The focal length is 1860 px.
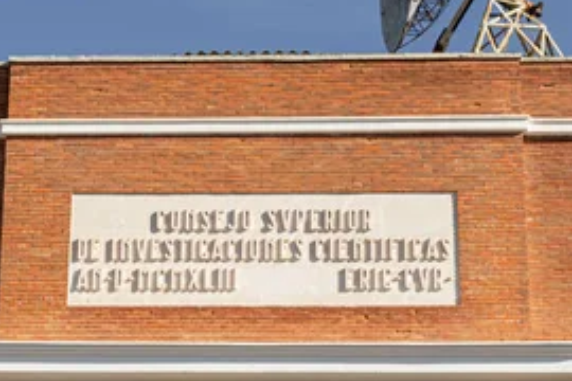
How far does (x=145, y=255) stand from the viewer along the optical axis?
20.6 metres

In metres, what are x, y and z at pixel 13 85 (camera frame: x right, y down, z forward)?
(-3.14, -1.21, 21.42)

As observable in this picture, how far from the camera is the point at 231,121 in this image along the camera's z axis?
21.0 metres

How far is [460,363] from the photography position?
64.8 feet

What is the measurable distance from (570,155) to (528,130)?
586mm

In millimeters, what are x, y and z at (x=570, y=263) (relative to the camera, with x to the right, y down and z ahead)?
(3179, 815, 20840)

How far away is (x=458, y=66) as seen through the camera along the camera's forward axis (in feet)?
69.8

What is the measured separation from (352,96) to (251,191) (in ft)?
5.36

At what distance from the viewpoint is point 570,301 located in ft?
67.9

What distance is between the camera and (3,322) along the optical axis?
2043 centimetres

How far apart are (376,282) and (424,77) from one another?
2.51 meters

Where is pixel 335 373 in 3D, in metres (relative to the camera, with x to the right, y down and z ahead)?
(0.53, 1.94, 19.72)

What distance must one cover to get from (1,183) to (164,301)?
243 centimetres

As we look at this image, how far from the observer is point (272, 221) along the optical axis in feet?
68.0

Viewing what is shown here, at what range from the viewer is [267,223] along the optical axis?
68.0 ft

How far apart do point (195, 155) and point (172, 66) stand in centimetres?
113

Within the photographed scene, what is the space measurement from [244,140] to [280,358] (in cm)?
270

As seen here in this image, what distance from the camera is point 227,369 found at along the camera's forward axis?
19809mm
